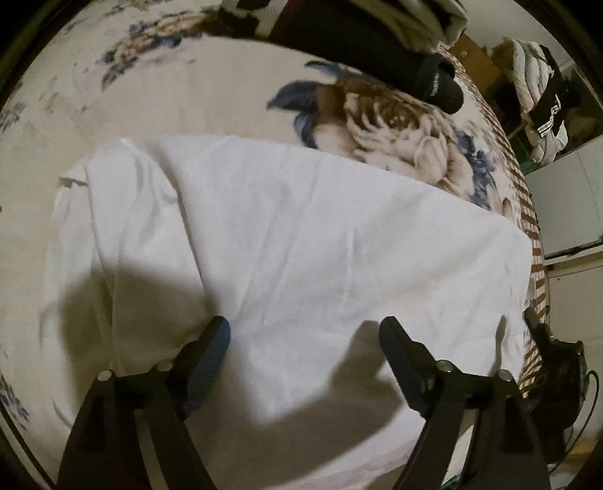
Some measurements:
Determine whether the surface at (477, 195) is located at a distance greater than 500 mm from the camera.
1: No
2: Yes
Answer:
1
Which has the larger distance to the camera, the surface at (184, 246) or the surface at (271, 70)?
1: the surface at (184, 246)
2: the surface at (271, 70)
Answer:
2
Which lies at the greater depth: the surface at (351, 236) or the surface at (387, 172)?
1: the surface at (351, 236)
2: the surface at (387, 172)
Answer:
2
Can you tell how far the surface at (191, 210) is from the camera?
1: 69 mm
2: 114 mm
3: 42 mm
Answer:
2
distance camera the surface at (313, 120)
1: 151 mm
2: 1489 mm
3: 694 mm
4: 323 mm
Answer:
1
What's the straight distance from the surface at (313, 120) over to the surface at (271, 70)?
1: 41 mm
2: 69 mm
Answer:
2
